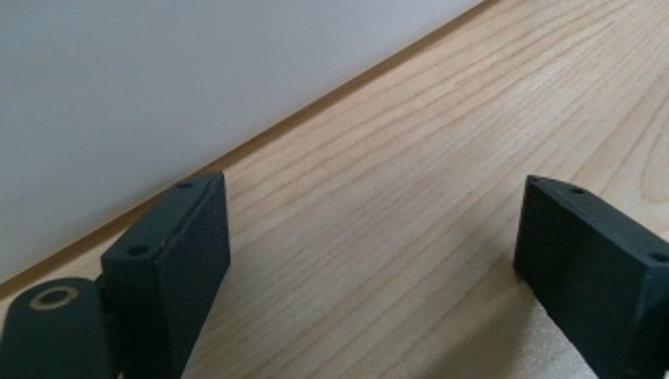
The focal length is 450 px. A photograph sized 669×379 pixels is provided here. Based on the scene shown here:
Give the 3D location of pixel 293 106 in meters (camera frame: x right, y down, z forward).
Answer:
(-0.011, -0.021, 0.114)

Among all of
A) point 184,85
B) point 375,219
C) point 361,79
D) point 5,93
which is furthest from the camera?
point 361,79

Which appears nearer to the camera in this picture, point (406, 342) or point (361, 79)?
point (406, 342)

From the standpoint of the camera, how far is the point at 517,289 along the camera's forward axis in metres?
0.104

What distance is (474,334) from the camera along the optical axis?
0.326 feet

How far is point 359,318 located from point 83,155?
0.216ft

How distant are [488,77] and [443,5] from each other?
27 mm

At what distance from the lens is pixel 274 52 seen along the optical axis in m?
0.096

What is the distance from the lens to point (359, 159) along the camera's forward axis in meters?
0.121

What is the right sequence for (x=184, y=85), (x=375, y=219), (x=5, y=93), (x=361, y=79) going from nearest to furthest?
(x=5, y=93) < (x=184, y=85) < (x=375, y=219) < (x=361, y=79)

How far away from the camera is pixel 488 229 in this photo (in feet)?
0.366

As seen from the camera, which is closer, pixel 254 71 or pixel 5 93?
pixel 5 93

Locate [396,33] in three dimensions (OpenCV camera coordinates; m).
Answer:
(0.017, -0.042, 0.119)

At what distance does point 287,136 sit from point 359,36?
3.3 cm

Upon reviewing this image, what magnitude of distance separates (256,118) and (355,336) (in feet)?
0.182

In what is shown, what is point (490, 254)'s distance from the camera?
108 mm

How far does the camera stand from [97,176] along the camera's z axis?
0.089 metres

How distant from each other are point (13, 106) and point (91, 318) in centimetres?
3.7

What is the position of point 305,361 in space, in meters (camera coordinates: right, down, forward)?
(-0.006, 0.037, 0.097)

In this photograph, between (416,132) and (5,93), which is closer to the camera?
(5,93)

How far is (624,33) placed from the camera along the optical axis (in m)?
0.144

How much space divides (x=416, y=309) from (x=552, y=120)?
0.226 feet

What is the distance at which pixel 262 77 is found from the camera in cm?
9.9
